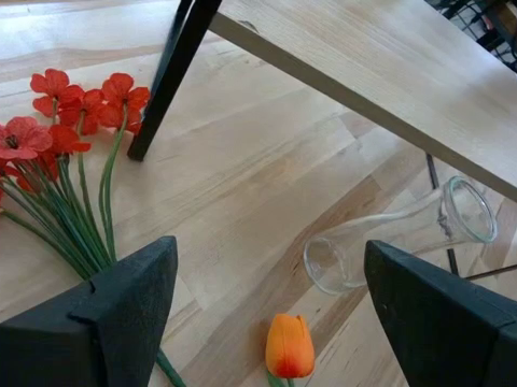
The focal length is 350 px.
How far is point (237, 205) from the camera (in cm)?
31.4
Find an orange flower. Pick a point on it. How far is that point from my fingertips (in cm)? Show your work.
Where the fingertips would meet: at (277, 257), depth ≈ 11.0 cm
Orange flower: at (290, 346), depth ≈ 24.8 cm
Ahead = object depth - fingertip depth = 24.8 - 11.0 = 13.8 cm
Right of the fingertips ≈ 2.2 cm
Down from the fingertips ≈ 8.8 cm
Distance = sqrt(ahead^2 + right^2 + down^2) = sqrt(13.8^2 + 2.2^2 + 8.8^2) = 16.5 cm
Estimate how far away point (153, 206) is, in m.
0.275
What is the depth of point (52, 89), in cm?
25.3
